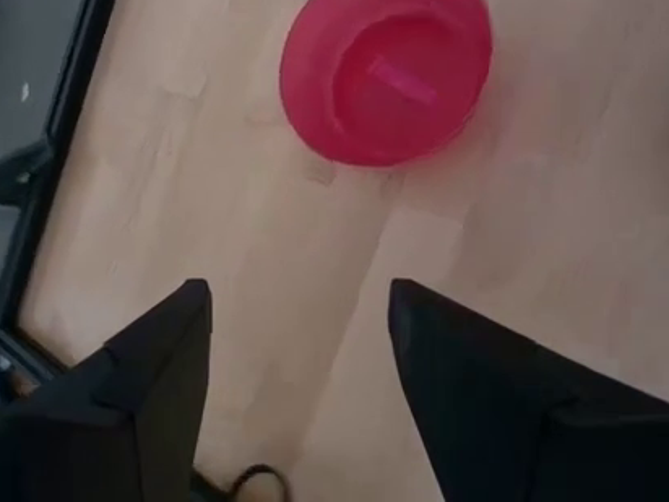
The small red bowl at x=387, y=62: how do the jaws need to move on all three axes to get there (metres)?
0.068m right / 0.033m up / 0.240m forward
